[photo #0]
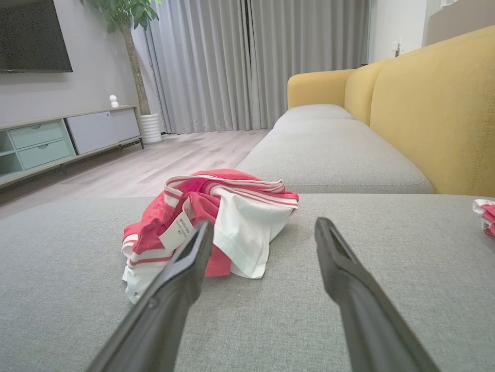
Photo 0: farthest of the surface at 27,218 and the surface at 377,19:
the surface at 377,19
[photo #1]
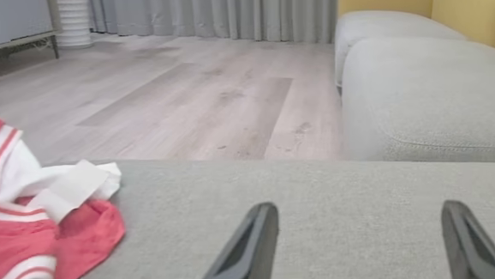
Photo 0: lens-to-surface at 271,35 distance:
3.44 metres
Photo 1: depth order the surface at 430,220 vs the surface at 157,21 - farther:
the surface at 157,21
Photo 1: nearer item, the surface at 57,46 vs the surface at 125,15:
the surface at 57,46
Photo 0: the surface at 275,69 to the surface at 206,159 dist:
1.91 metres
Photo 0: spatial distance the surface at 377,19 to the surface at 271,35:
1.33 metres
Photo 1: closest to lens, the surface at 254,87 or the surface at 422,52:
the surface at 422,52
